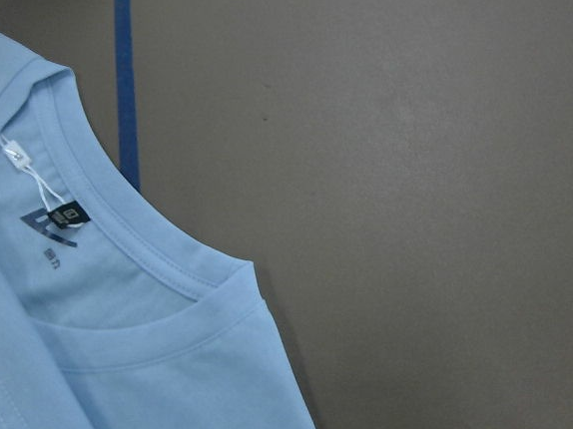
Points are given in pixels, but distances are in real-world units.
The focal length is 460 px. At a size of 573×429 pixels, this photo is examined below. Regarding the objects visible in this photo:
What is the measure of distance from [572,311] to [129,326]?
0.643 feet

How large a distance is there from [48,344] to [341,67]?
20.3 centimetres

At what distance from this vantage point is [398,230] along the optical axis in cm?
21.7

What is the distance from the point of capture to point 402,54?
10.04 inches

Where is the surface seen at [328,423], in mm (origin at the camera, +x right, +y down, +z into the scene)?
(17, 86, 190)

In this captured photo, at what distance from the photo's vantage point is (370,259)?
0.213 metres

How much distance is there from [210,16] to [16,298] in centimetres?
18.7

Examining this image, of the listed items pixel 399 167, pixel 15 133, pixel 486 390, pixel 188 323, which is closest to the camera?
pixel 486 390

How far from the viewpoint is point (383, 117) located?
0.792 feet

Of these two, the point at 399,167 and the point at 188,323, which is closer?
the point at 188,323

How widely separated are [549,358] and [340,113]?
15.0 centimetres

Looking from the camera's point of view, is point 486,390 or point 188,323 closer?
point 486,390

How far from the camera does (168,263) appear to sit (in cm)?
22.1

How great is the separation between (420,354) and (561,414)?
0.058 m

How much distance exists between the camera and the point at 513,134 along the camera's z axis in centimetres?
23.1

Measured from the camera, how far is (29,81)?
0.268m

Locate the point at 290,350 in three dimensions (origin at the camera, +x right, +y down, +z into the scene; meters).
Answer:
(0.002, 0.060, 0.202)

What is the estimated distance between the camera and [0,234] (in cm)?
23.5

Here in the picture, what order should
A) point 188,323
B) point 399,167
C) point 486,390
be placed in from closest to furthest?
point 486,390 < point 188,323 < point 399,167

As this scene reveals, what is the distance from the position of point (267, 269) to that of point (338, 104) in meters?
0.098

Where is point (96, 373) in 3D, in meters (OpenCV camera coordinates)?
(-0.084, 0.070, 0.205)

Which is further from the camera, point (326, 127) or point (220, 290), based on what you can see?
point (326, 127)

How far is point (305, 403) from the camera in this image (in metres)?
0.194
